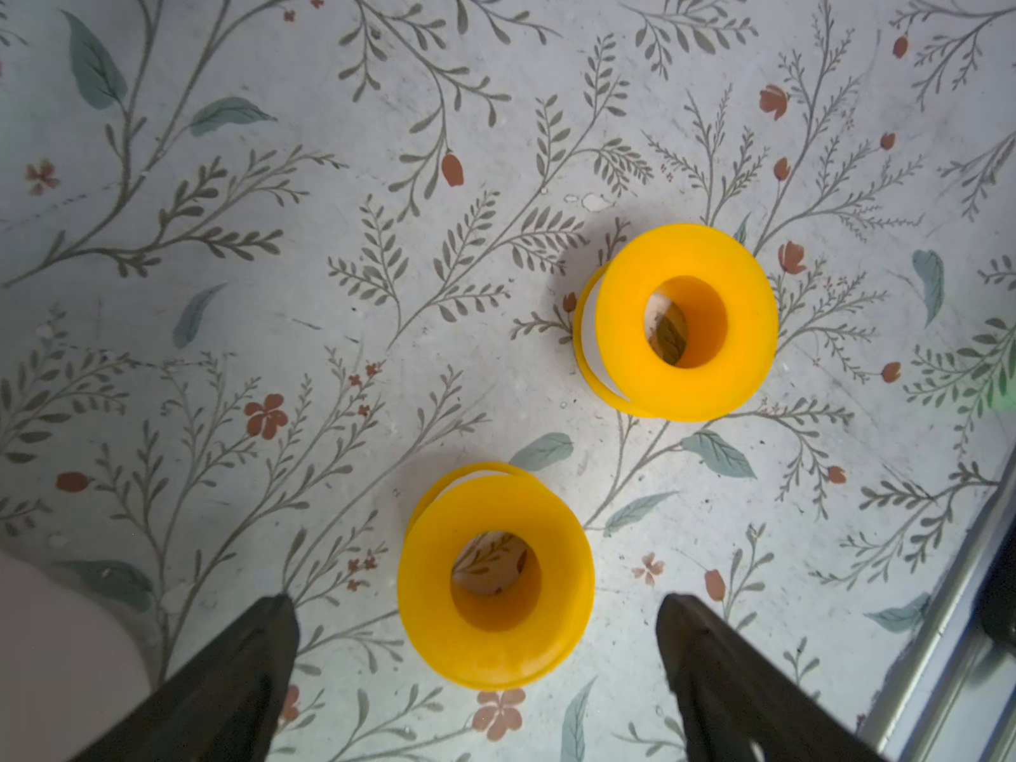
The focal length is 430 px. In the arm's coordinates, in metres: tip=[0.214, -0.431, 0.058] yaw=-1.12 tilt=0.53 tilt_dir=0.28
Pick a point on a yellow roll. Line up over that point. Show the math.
Yellow roll: at (490, 641)
Where the gripper would land: (475, 545)
Error right in the image ≈ 0.004 m
Error up in the image ≈ -0.020 m
Image right, in the arm's axes = (cos(yaw), sin(yaw)) = (cos(-1.12), sin(-1.12)) = (0.436, -0.900)
Image up, in the arm's axes = (-sin(yaw), cos(yaw)) = (0.900, 0.436)
Move = error right × image right + error up × image up = 0.004 × (0.436, -0.900) + (-0.020) × (0.900, 0.436) = (-0.016, -0.012) m
Target = tip + move = (0.214, -0.431) + (-0.016, -0.012) = (0.198, -0.443) m
Length of the move = √((-0.016)² + (-0.012)²) = 0.02000 m
Already lined up (within 0.02 m)? 0.02000 ≥ 0.02, so no
